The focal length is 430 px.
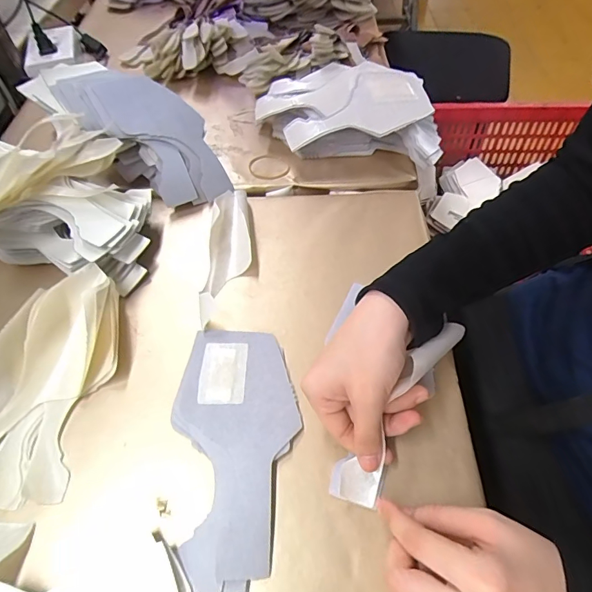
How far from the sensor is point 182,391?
1.122ft

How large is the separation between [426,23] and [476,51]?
146.1 centimetres

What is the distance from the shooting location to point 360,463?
29.7 centimetres

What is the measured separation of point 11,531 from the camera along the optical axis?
11.38 inches

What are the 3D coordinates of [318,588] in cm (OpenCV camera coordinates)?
(1.5, 18.6, 27.1)

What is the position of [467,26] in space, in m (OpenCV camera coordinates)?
(0.917, -1.440, 2.276)

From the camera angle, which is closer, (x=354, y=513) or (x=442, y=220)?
(x=354, y=513)

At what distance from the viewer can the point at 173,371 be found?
14.51 inches

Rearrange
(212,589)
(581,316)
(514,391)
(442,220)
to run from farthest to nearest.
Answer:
(442,220), (514,391), (581,316), (212,589)

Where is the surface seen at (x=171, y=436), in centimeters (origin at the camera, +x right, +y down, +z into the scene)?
(-9.8, 11.0, 33.4)

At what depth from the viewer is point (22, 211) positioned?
0.391 m

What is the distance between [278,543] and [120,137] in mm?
417

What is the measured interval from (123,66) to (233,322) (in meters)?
0.522

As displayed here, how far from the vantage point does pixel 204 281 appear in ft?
1.407

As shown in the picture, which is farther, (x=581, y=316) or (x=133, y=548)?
(x=581, y=316)

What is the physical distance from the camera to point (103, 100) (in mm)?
470

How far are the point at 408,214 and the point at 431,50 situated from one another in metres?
0.837

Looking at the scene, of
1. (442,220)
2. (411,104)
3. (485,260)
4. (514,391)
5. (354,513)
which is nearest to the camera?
(354,513)

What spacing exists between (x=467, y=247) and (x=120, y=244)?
0.998 feet

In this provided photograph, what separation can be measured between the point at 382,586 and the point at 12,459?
0.921 ft

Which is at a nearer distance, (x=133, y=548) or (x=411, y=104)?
(x=133, y=548)

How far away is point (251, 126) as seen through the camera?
0.550m

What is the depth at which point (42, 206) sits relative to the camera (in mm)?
394
